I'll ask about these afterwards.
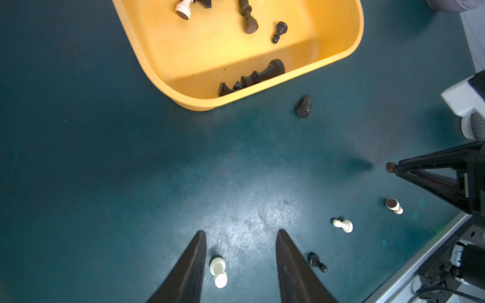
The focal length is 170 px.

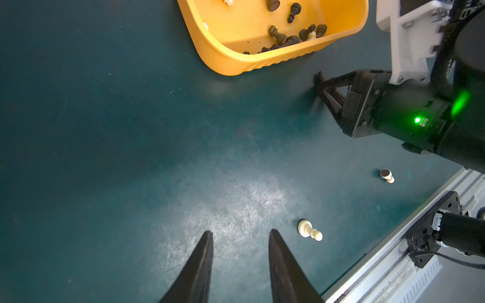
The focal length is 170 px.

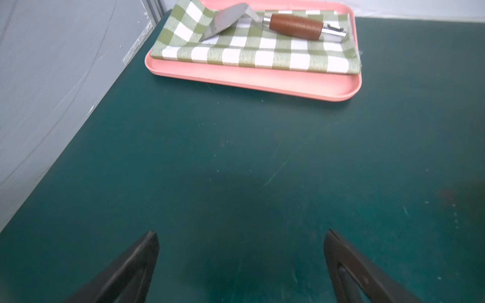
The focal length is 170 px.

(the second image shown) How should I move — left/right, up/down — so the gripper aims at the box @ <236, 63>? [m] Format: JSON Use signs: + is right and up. {"right_m": -0.004, "up_m": 0.082}
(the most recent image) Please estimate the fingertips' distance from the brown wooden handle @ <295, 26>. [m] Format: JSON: {"estimate_m": 0.281}
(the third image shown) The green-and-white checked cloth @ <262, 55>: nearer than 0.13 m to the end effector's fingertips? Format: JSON {"estimate": false}
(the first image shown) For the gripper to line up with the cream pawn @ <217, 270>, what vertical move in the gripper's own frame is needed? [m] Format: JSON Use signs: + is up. {"up_m": -0.102}
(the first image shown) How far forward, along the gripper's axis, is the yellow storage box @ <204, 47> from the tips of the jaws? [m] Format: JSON {"estimate_m": 0.165}
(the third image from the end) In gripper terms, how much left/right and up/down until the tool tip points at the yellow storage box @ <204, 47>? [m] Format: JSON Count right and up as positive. {"right_m": -0.042, "up_m": 0.097}
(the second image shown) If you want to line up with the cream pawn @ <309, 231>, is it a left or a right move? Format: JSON {"estimate": "right"}
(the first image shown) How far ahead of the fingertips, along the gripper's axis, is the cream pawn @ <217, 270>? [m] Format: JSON {"estimate_m": 0.043}
